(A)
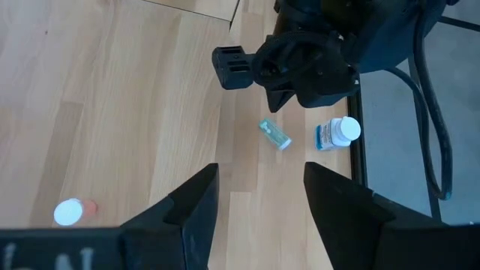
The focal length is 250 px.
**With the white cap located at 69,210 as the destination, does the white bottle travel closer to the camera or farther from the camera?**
closer

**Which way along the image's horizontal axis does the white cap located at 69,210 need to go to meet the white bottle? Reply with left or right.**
right

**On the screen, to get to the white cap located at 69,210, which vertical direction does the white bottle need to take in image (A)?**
down

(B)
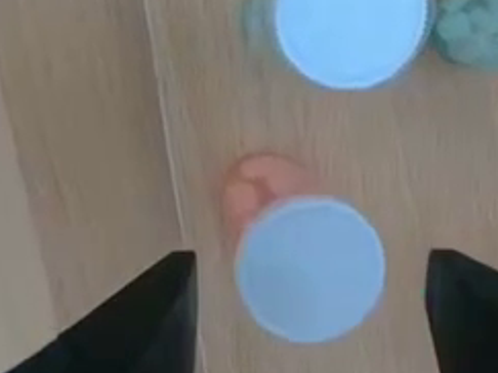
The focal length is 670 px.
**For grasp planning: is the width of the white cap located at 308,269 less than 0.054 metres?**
yes

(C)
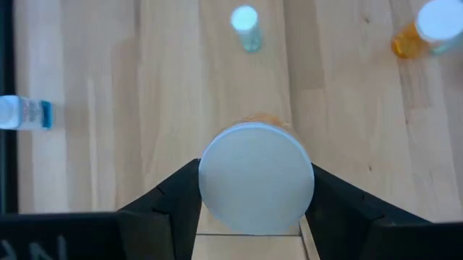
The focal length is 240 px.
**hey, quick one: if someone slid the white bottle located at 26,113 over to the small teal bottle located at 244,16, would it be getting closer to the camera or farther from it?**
closer

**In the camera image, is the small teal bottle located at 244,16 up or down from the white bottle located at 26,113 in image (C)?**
up

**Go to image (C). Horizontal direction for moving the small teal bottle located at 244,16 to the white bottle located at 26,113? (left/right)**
left

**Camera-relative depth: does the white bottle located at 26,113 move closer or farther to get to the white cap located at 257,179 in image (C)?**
closer

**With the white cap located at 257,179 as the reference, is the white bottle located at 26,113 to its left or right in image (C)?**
left

